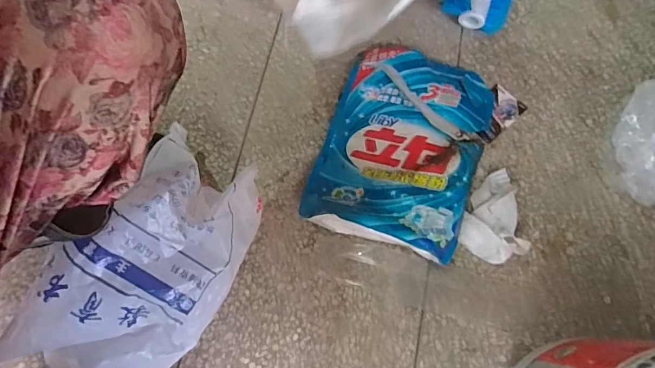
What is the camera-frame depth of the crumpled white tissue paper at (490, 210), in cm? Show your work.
Edges: (500, 168), (499, 264)
Actual size across the view ≈ 12.7 cm
Size in the image = √((500 − 499)² + (264 − 168)²) = 96 px
Focal length ≈ 410 px
Distance = focal length × actual size ÷ size in the image = 410 × 12.7 ÷ 96 = 54.2 cm
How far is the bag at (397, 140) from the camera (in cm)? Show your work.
Edges: (423, 53), (365, 238)
Actual size across the view ≈ 26.9 cm
Size in the image = √((423 − 365)² + (238 − 53)²) = 194 px
Distance = focal length × actual size ÷ size in the image = 410 × 26.9 ÷ 194 = 56.9 cm
